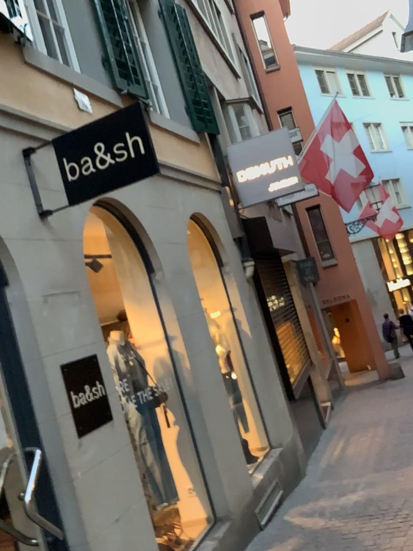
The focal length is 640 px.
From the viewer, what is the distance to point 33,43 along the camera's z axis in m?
4.21

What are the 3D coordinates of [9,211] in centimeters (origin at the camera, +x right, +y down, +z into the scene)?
(-105, -34, 339)

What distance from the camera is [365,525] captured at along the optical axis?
4719 millimetres

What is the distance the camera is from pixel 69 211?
156 inches

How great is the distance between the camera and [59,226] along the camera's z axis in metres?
3.84

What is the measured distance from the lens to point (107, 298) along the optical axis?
4.50m

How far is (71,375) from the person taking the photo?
3.54 meters

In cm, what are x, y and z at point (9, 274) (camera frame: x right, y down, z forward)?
(-102, -1, 331)

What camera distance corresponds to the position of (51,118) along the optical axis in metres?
4.16

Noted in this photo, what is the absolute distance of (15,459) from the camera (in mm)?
3291

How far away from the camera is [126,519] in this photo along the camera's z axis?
3.68 meters

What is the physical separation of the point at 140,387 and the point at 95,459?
1.35 metres

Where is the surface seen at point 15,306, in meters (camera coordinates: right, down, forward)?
(-0.99, 0.16, 3.32)
